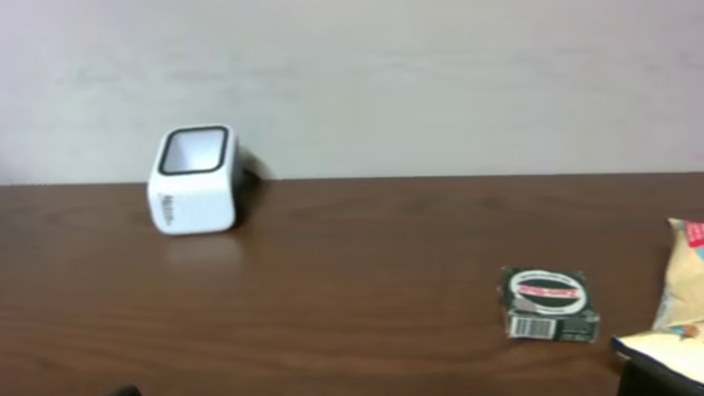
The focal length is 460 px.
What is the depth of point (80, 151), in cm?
61.0
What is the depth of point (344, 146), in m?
0.58
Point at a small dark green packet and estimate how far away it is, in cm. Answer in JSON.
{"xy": [548, 312], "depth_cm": 33.4}
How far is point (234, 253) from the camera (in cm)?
46.9
